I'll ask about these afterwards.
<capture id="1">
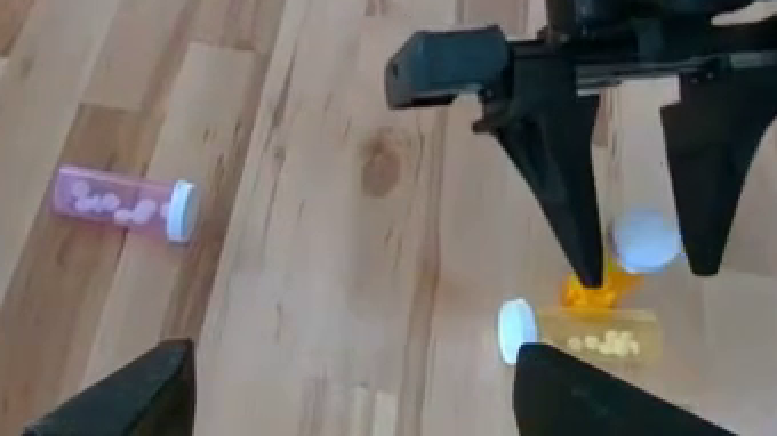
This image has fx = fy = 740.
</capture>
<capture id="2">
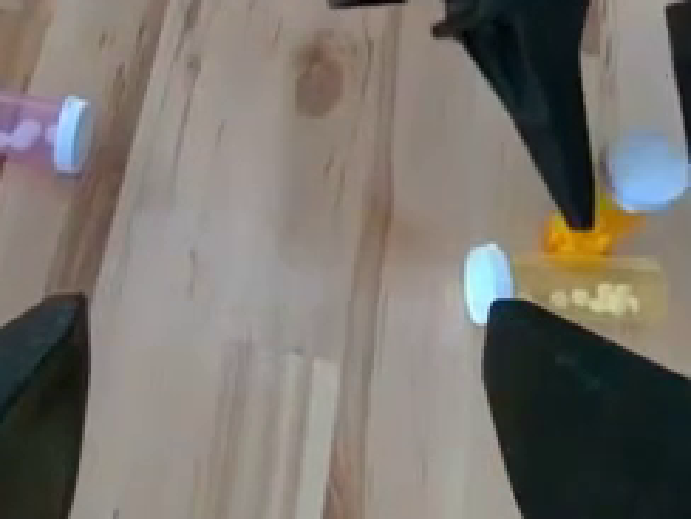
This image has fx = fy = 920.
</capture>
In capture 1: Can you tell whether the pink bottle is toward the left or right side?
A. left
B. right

A

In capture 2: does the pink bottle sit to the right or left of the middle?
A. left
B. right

A

